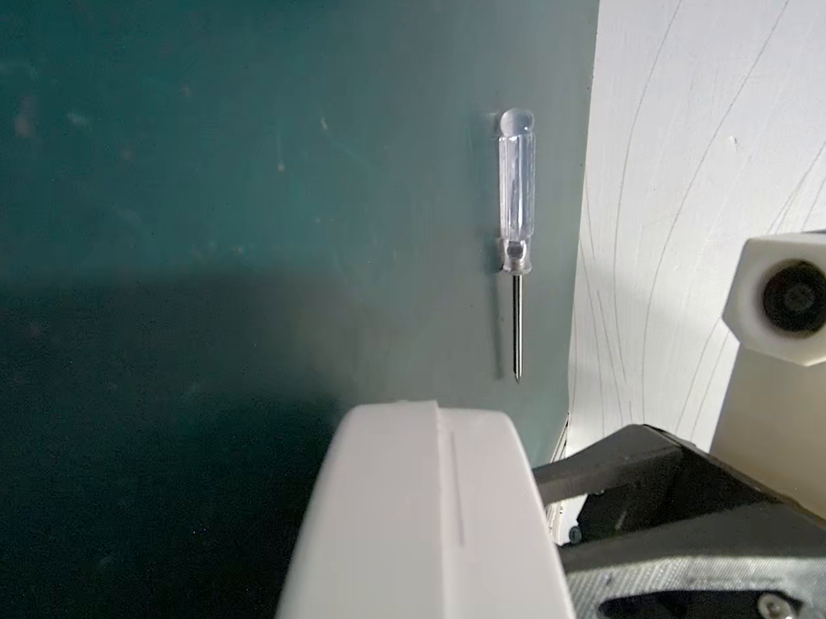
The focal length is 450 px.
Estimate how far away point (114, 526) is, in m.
0.07
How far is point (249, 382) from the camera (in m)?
0.09
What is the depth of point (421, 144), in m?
0.14
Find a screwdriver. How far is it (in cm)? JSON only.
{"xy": [518, 120], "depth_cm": 20.2}
